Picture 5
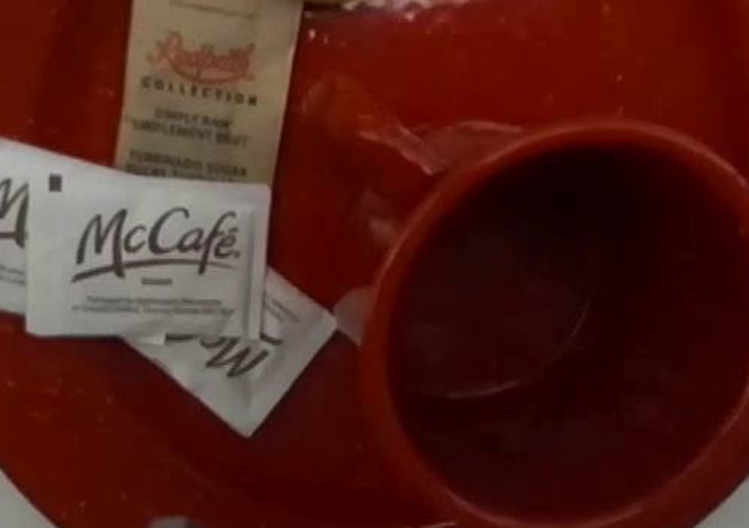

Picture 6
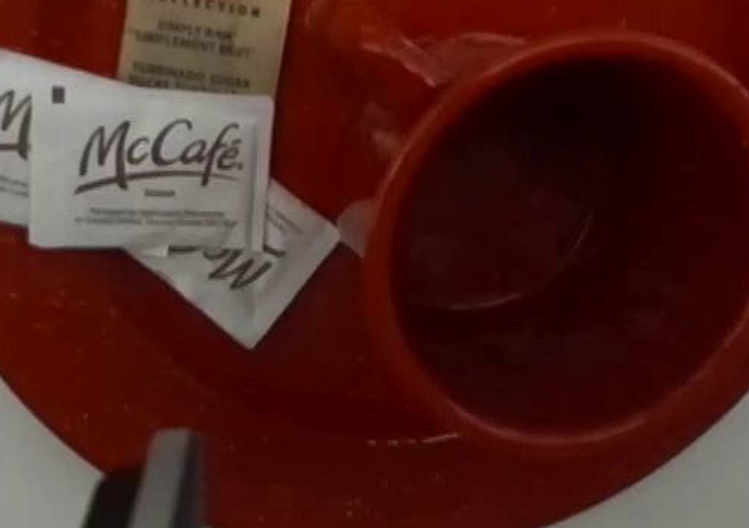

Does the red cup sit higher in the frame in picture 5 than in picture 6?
no
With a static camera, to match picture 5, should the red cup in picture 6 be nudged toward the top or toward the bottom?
toward the bottom
